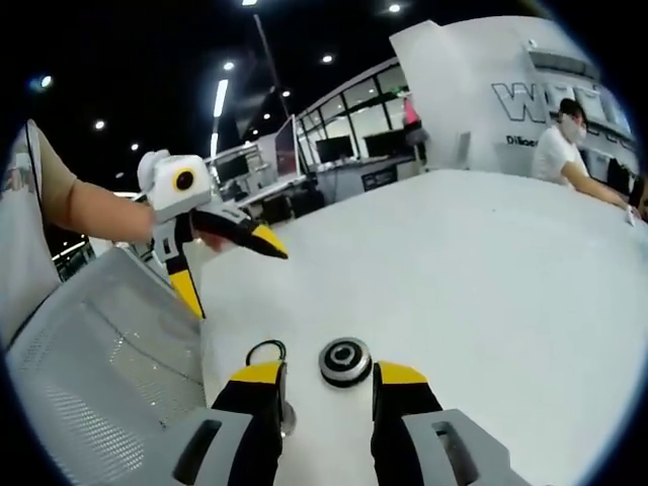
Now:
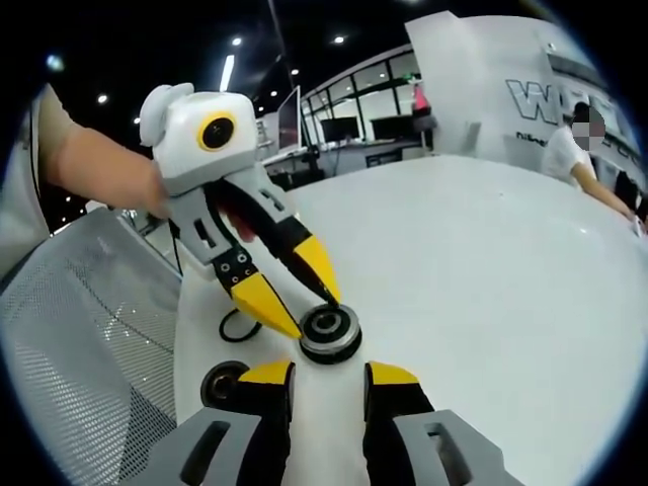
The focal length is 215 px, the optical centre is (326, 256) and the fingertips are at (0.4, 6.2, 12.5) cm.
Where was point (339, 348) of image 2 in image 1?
[355, 374]
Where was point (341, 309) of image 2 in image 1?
[354, 342]
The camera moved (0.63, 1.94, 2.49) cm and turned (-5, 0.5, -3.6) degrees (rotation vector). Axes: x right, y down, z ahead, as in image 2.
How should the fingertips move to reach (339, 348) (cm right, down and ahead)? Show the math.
Match in image 1: (355, 374)
Lens distortion: too large to triangulate
Depth by eye ~ 12.2 cm
Right of the camera ~ 0.8 cm
Down from the camera ~ 5.6 cm
From the fingertips = (right, down, depth) - fingertips = (0.8, 5.6, 12.2) - (0.4, 6.2, 12.5) = (0.4, -0.6, -0.3) cm
Would the fingertips close on that exact spot? yes
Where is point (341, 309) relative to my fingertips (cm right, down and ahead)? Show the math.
Match in image 1: (354, 342)
Lens distortion: too large to triangulate
Depth by eye ~ 14.5 cm
Right of the camera = (x - centre x) * depth / focal length = (341 - 326) * 14.5 / 215 = 1.0 cm
Down from the camera = (y - centre y) * depth / focal length = (309 - 256) * 14.5 / 215 = 3.6 cm
From the fingertips = (right, down, depth) - fingertips = (1.0, 3.6, 14.5) - (0.4, 6.2, 12.5) = (0.6, -2.6, 2.0) cm
Would the fingertips close on that exact spot? no
